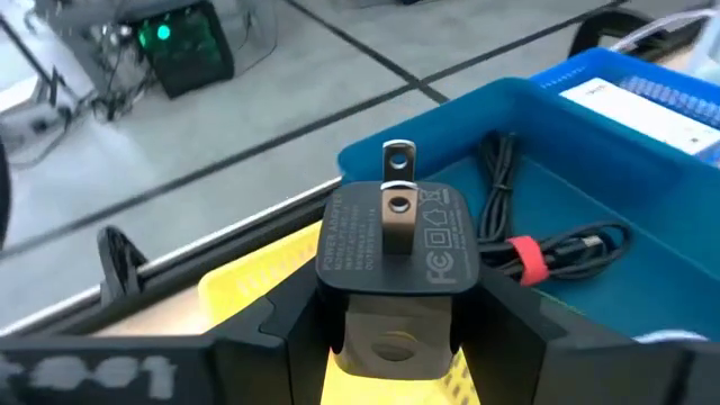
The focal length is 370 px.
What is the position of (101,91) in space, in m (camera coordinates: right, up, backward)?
(-1.782, 0.789, -2.464)

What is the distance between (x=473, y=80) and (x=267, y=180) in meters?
1.272

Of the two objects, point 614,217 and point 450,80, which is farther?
point 450,80

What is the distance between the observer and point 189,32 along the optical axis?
2.270 metres

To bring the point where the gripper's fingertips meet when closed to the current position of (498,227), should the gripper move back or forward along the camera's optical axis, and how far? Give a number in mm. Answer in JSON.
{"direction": "forward", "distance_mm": 161}

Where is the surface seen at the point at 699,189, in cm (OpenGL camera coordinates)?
(21.3, 1.1, -22.8)

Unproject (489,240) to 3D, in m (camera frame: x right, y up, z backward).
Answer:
(0.089, -0.023, -0.255)

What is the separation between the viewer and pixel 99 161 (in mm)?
1987

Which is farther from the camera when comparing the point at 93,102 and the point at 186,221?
the point at 93,102

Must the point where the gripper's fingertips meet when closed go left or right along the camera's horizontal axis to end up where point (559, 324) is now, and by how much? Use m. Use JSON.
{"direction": "right", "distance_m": 0.024}

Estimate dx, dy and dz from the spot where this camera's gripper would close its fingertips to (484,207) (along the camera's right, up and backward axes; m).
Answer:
(0.086, 0.019, -0.178)

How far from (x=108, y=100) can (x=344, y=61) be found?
63.83 inches

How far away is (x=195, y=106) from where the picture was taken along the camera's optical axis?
228.0 cm

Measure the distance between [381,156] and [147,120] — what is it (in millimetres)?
2404

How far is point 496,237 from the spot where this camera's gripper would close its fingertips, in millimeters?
173

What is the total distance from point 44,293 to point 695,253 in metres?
1.877

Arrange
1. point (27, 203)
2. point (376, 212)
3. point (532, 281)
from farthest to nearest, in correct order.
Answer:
point (27, 203) > point (532, 281) > point (376, 212)

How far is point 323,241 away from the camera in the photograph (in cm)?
8.3

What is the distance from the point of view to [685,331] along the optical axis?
221mm

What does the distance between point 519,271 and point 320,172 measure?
1.494 m

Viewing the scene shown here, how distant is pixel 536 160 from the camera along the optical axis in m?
0.329

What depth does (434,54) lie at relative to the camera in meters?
2.327

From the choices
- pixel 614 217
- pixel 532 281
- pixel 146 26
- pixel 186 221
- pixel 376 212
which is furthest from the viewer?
pixel 146 26

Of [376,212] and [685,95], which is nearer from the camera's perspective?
[376,212]

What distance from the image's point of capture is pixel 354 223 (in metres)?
0.086

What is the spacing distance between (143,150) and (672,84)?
2.257 m

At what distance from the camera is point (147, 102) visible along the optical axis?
7.854ft
